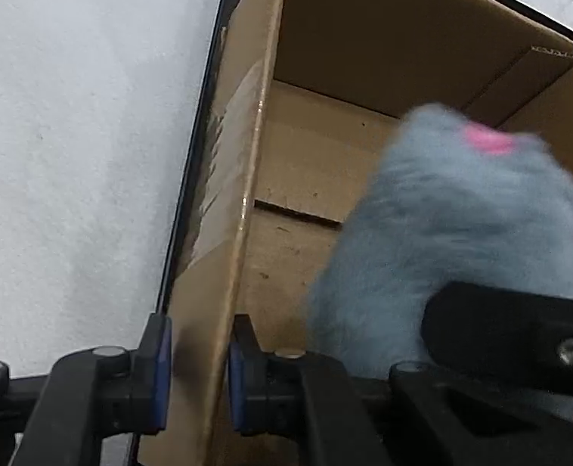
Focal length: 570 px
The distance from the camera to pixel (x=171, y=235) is 22.4 centimeters.
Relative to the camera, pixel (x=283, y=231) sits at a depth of 24.7 centimeters.
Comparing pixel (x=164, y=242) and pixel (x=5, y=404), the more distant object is pixel (x=164, y=242).
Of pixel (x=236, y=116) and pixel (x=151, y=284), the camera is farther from pixel (x=151, y=284).
